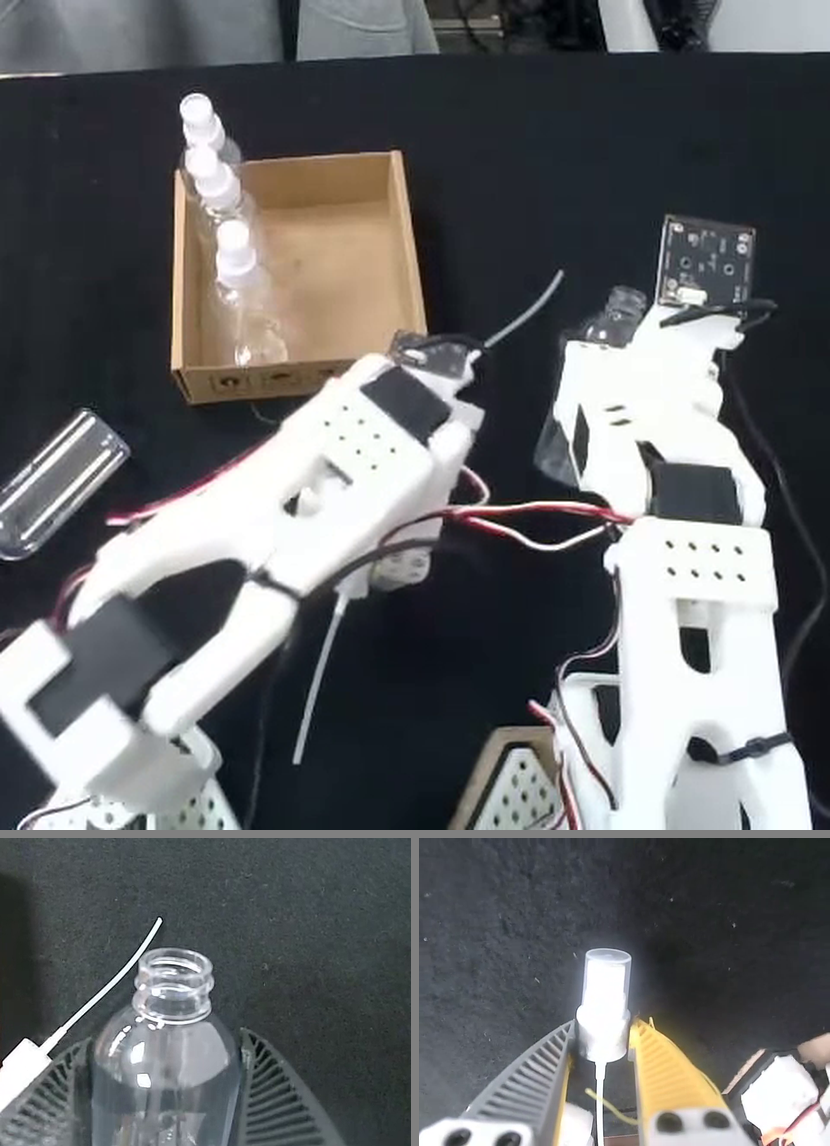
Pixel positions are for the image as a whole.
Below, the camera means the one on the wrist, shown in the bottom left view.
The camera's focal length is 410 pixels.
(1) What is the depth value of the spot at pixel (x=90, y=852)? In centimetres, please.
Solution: About 27.5 centimetres.
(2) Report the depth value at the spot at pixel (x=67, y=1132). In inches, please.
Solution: About 3.5 inches.
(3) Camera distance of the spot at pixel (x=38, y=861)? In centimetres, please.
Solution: About 27.4 centimetres.
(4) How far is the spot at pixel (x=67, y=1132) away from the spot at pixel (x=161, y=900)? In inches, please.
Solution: About 7.6 inches.
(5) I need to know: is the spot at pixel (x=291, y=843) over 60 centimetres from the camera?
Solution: No.
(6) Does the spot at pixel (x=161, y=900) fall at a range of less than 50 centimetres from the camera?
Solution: Yes.
